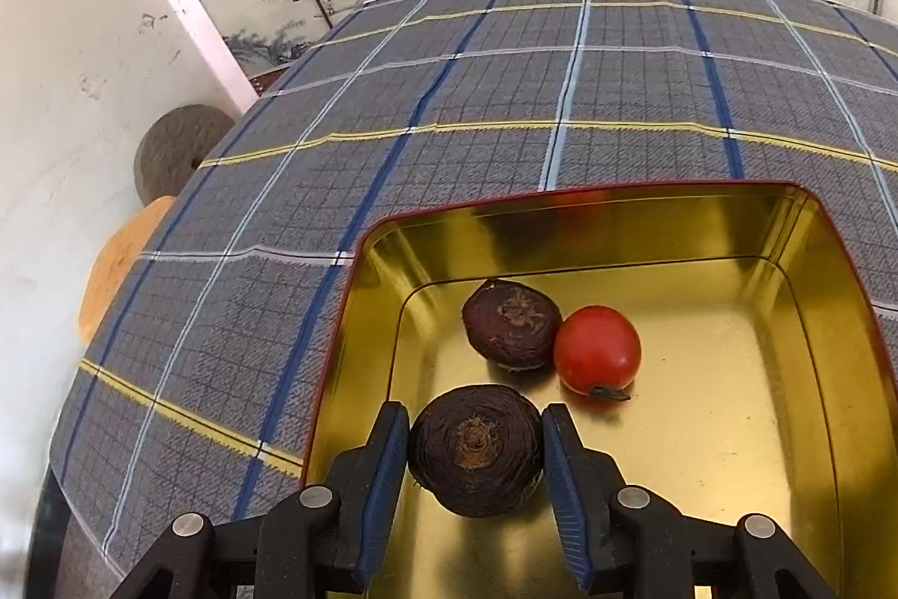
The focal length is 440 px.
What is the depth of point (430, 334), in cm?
18.9
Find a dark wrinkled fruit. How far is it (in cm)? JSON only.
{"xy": [475, 449], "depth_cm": 10.8}
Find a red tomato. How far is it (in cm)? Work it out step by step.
Pixel: (597, 350)
Edges: (583, 393), (611, 309)
Apparent span = √((611 − 583)² + (393 − 309)²) = 89 px
Physical span ≈ 3.0 cm
Depth = focal length × physical span / apparent span = 440 × 3.0 / 89 = 14.8 cm
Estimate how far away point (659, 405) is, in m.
0.147
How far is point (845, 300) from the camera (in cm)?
10.6
